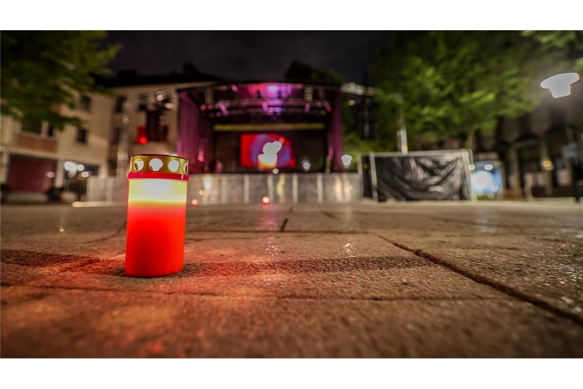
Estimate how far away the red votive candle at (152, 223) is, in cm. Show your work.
Edge pixels: (158, 154), (153, 277)
Actual size ≈ 34.3 cm
Apparent size = sqrt((158 - 153)^2 + (277 - 154)^2) = 123 px
Focal length ≈ 240 px
Depth = focal length * actual size / apparent size = 240 * 34.3 / 123 = 66.9 cm
